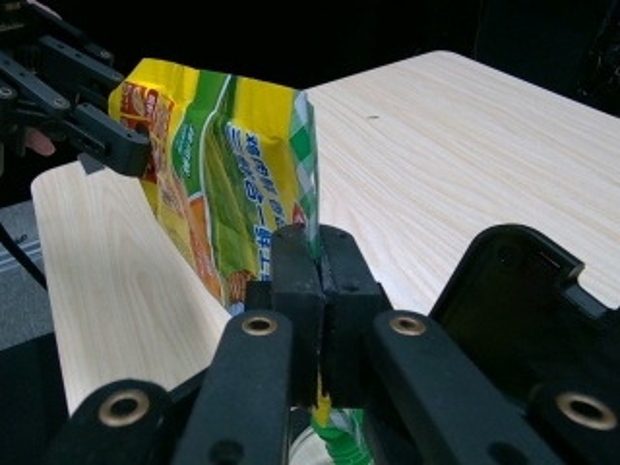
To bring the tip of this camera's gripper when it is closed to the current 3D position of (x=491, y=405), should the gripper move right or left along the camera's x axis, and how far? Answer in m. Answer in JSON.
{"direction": "right", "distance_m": 0.025}

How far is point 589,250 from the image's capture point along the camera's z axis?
0.350 metres

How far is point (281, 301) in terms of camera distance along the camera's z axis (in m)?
0.079

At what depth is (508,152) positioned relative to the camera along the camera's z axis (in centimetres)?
45.1

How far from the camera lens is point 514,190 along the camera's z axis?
1.327 feet

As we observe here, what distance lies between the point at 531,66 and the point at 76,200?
4.920 ft

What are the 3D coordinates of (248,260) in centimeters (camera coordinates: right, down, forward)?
(-2.4, 1.1, 16.0)

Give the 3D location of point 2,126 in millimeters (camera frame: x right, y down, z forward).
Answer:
(-145, -50, 185)

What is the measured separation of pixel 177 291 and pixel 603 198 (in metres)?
0.378

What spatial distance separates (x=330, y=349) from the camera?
8.1 centimetres

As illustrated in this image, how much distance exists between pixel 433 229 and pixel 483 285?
8.76 inches

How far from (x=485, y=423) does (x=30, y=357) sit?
0.431 meters

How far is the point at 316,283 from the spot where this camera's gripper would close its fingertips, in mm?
30

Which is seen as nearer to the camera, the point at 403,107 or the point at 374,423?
the point at 374,423

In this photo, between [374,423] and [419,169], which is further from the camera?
[419,169]

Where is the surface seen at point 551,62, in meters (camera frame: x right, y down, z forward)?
(0.764, -0.541, 1.409)

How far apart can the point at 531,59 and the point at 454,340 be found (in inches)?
60.61

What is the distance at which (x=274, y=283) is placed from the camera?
81 millimetres

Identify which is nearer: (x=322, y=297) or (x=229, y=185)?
(x=322, y=297)

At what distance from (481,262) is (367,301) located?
86 millimetres

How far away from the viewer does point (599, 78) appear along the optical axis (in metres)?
1.594

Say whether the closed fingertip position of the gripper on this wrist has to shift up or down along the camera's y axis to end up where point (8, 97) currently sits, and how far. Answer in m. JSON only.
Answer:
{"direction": "up", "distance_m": 0.067}

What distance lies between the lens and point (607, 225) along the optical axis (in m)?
0.372

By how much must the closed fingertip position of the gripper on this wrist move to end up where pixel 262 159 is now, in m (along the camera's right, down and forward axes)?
(-0.012, -0.027, 0.004)

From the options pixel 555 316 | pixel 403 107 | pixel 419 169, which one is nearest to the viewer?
pixel 555 316

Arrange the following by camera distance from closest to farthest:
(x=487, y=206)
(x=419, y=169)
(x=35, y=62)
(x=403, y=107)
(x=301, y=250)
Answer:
(x=301, y=250)
(x=35, y=62)
(x=487, y=206)
(x=419, y=169)
(x=403, y=107)

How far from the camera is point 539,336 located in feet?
0.447
